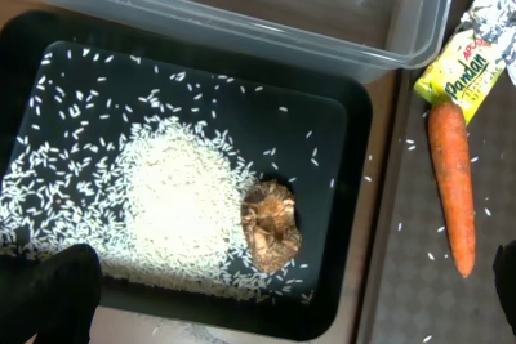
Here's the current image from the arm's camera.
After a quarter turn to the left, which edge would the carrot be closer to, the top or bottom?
top

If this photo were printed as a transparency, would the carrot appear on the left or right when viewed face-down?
left

